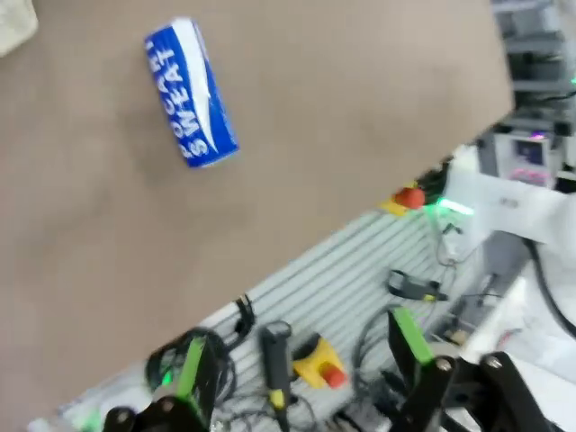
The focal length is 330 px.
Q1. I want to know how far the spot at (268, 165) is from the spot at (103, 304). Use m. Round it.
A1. Around 0.23 m, point to point.

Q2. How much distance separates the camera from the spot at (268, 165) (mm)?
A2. Looks like 348 mm.

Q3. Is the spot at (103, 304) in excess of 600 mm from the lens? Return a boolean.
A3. false

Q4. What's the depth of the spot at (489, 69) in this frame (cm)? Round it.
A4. The camera is 56 cm from the spot at (489, 69).

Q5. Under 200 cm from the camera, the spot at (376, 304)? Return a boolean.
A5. true

